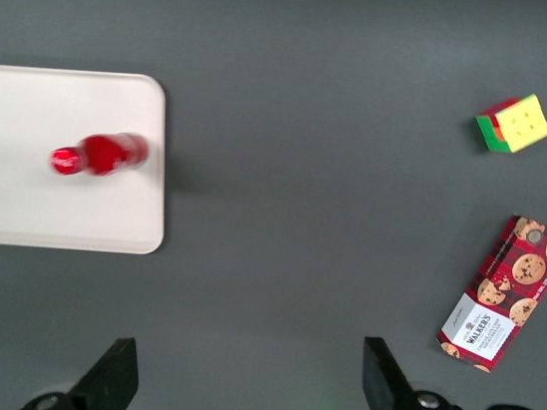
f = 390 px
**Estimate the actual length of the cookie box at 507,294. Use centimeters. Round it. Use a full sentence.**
The real-world length of the cookie box at 507,294 comes to approximately 24 cm.

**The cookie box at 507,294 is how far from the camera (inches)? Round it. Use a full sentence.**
From the viewpoint of this photo, the cookie box at 507,294 is 23 in away.

